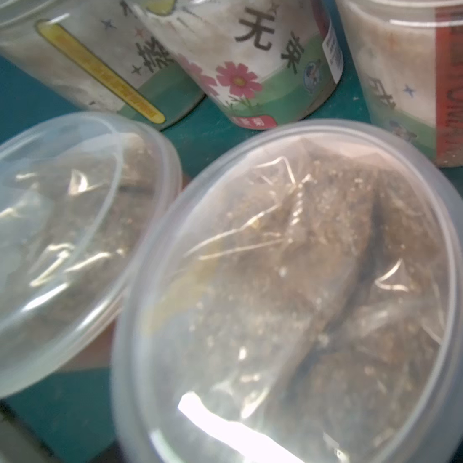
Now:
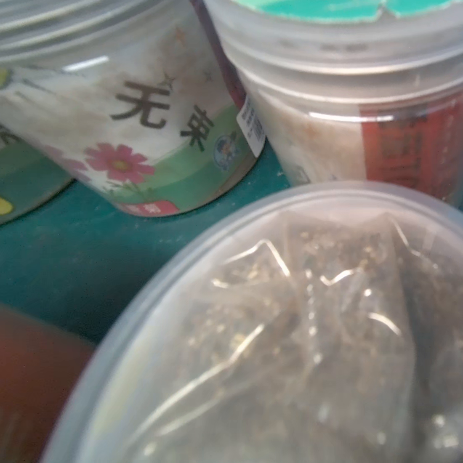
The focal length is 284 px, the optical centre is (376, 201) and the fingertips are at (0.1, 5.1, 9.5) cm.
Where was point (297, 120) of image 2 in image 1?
[382, 29]
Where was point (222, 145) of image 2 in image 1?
[310, 70]
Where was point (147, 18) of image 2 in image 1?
out of view
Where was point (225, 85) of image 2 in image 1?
[313, 14]
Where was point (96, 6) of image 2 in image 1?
out of view
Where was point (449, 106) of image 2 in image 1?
out of view
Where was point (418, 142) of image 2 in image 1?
out of view
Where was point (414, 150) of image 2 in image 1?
out of view
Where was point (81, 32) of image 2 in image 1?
out of view
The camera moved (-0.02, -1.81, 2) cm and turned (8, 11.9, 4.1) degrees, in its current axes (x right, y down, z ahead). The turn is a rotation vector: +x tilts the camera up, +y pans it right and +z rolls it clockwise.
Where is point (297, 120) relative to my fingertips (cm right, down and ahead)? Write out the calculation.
Same point in image 1: (382, 29)
Lens distortion: small, but non-square pixels can throw off triangulation
Depth ~ 8.1 cm
Right of the camera ~ -2.2 cm
Down from the camera ~ -2.1 cm
Offset = (right, down, depth) - fingertips = (-2.2, -2.1, 8.1) - (0.1, 5.1, 9.5) = (-2.3, -7.2, -1.4) cm
Between the fingers? no
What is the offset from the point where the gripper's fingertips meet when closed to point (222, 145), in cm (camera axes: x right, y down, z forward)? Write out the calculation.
Same point in image 1: (310, 70)
Lens distortion: small, but non-square pixels can throw off triangulation
Depth ~ 13.4 cm
Right of the camera ~ -7.3 cm
Down from the camera ~ -2.4 cm
Offset = (right, down, depth) - fingertips = (-7.3, -2.4, 13.4) - (0.1, 5.1, 9.5) = (-7.4, -7.5, 3.9) cm
Between the fingers? no
